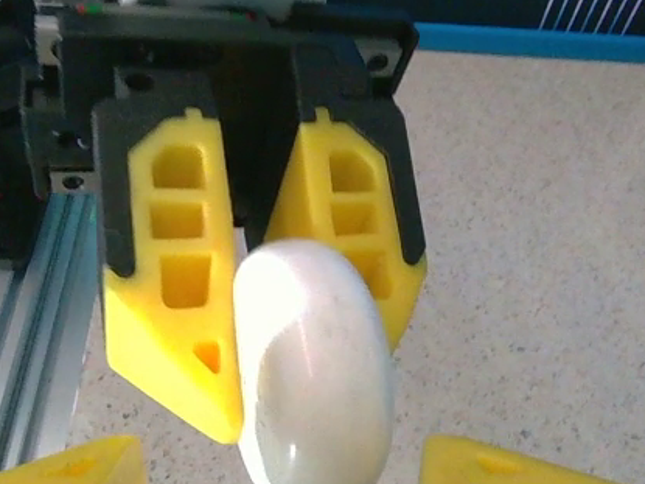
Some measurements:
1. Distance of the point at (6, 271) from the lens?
16.5 inches.
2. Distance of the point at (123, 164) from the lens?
4.7 inches.
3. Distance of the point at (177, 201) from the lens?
4.7 inches.
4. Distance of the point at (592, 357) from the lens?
17.4 inches.
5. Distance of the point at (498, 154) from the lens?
23.1 inches.
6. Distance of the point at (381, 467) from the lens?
4.1 inches.
